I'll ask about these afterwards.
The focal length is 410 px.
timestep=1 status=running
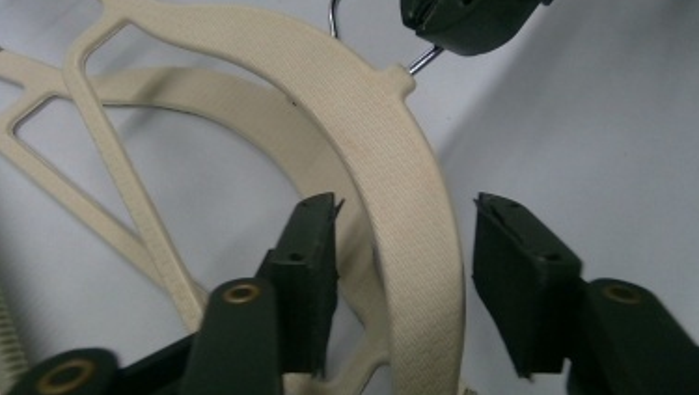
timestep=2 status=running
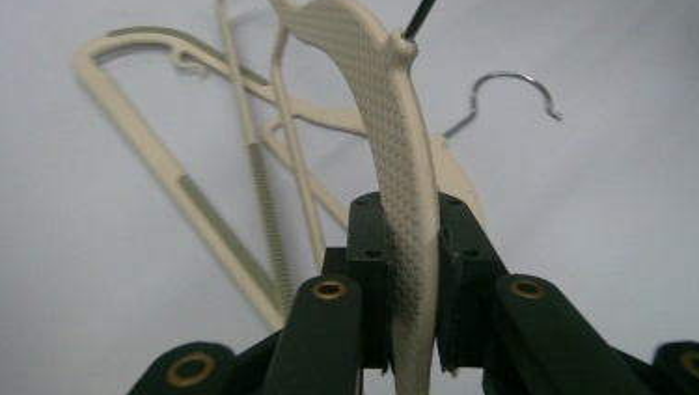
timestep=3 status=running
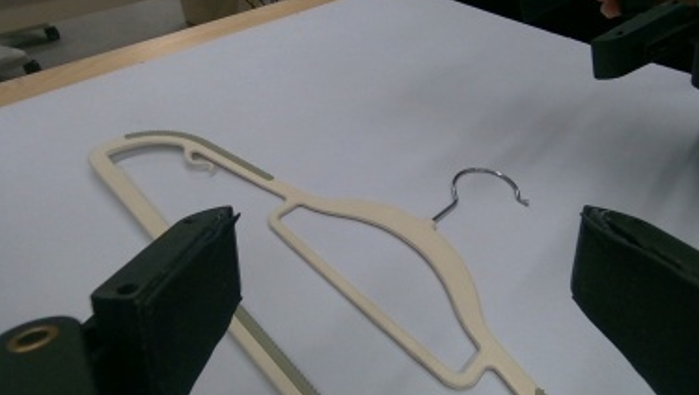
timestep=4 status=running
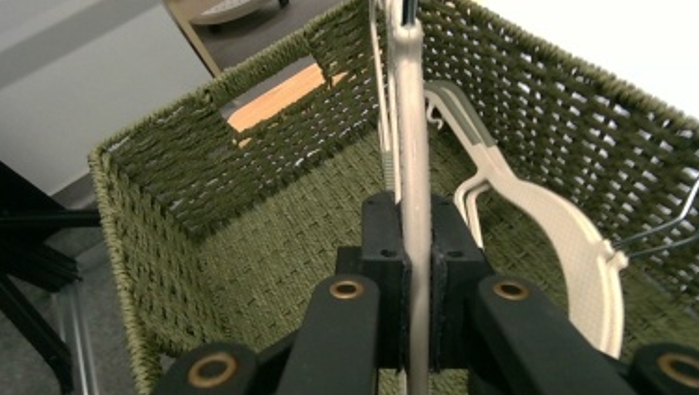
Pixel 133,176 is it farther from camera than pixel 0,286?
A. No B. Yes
A
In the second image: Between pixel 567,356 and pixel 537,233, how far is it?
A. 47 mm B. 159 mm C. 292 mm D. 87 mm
B
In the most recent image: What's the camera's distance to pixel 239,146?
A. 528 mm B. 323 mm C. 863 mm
B
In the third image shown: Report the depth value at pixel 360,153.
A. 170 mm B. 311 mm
B
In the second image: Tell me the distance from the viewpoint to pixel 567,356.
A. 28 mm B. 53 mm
B
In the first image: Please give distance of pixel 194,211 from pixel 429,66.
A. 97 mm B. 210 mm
A
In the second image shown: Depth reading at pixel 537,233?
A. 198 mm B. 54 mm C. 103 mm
A
